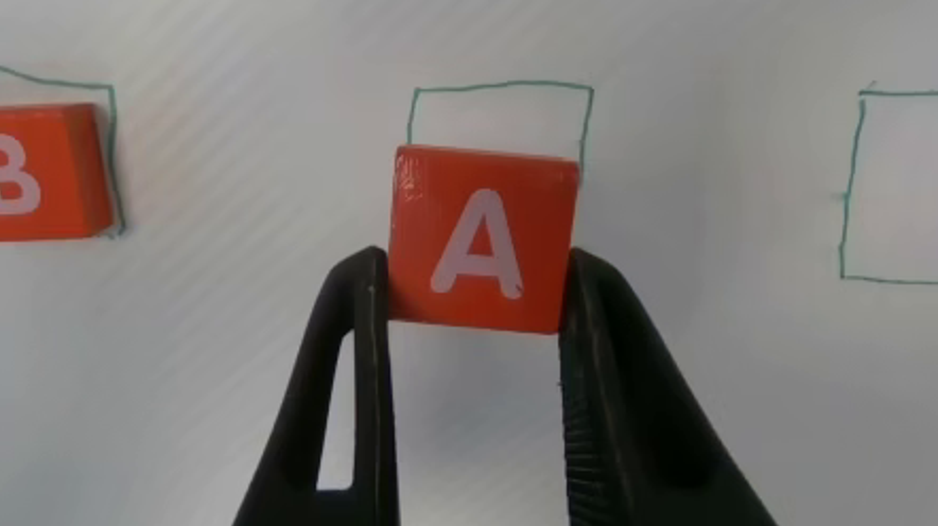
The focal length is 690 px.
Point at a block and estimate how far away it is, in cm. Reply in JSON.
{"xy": [480, 219], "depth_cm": 11.0}
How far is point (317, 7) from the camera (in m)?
0.154
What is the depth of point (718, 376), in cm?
18.7
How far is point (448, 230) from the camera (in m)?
0.110
